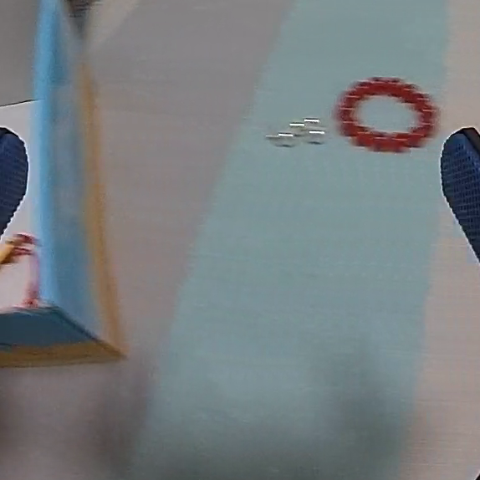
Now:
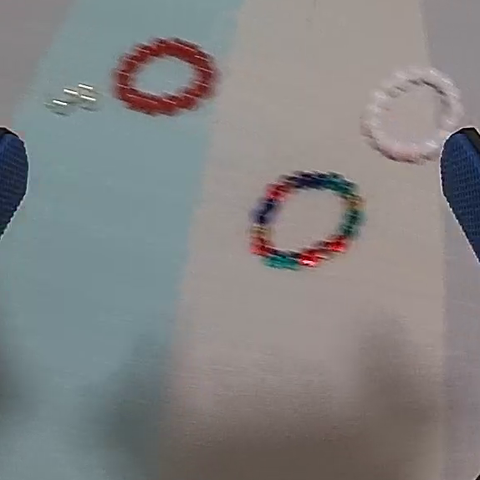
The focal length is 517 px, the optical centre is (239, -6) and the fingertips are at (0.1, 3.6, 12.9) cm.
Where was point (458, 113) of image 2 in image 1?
out of view
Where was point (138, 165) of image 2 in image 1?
[373, 200]
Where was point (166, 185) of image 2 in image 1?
[403, 219]
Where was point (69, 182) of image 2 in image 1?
[300, 215]
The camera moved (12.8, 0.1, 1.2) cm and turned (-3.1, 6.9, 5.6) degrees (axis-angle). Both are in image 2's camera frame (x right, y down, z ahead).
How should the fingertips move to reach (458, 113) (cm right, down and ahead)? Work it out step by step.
In image 1: out of view, so can't triangulate
Depth by eye ~ 31.5 cm
Right of the camera ~ 14.6 cm
Down from the camera ~ 7.9 cm
Offset = (right, down, depth) - fingertips = (14.6, 7.9, 31.5) - (0.1, 3.6, 12.9) = (14.5, 4.3, 18.6) cm
Between the fingers? no
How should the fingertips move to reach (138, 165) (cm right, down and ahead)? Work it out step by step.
In image 1: (373, 200)
Lens distortion: too large to triangulate
Depth by eye ~ 32.0 cm
Right of the camera ~ -6.6 cm
Down from the camera ~ 11.2 cm
Offset = (right, down, depth) - fingertips = (-6.6, 11.2, 32.0) - (0.1, 3.6, 12.9) = (-6.7, 7.6, 19.1) cm
Between the fingers? no
